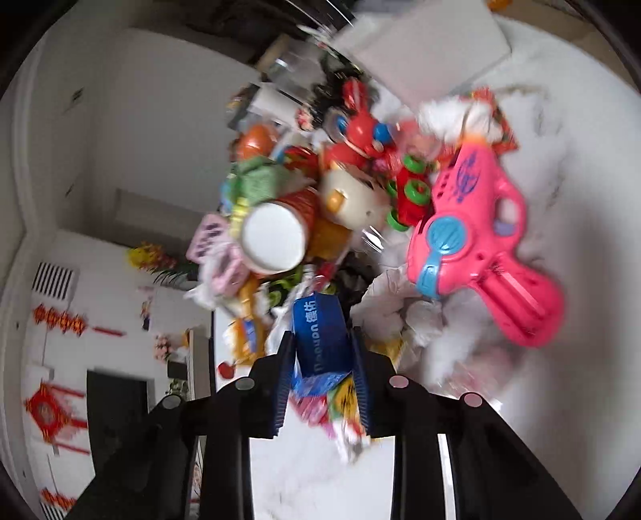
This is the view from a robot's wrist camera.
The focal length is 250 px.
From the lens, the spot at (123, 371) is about 1741 mm away.
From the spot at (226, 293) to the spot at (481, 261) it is 199 mm.
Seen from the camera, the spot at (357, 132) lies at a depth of 210 mm.
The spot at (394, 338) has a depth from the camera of 154 mm.
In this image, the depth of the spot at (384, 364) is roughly 92 mm.
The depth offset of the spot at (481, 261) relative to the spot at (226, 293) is -92 mm.
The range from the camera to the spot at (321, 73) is 326 mm.
